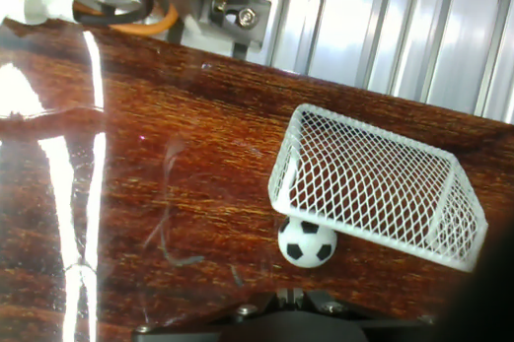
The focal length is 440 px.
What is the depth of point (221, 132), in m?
0.276
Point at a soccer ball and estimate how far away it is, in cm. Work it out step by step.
Position in the image: (307, 240)
Endpoints: (278, 236), (333, 253)
Apparent size = √((333 - 278)² + (253 - 236)²) = 58 px
True size ≈ 3.3 cm
Distance from the camera = focal length × true size / apparent size = 440 × 3.3 / 58 = 25.0 cm
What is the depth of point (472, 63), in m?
0.293
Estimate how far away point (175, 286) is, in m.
0.281
